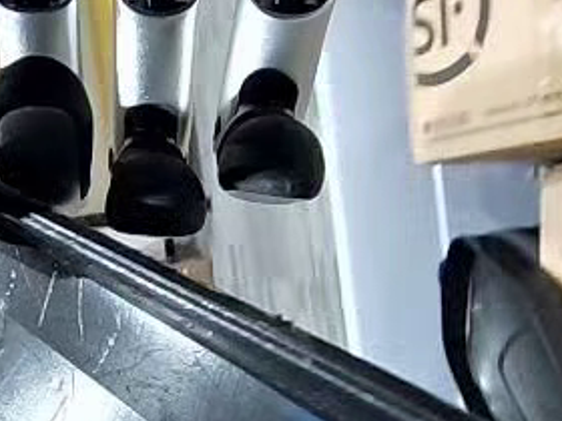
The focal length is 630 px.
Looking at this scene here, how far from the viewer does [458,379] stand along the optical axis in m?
0.524

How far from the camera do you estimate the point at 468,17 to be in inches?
17.71

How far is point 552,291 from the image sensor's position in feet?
1.544

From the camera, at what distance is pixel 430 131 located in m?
0.502

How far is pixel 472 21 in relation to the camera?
0.446 meters

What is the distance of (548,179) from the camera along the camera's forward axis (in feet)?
1.592

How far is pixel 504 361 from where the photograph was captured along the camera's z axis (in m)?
0.479

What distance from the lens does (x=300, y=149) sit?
143 millimetres

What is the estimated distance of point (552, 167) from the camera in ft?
1.598
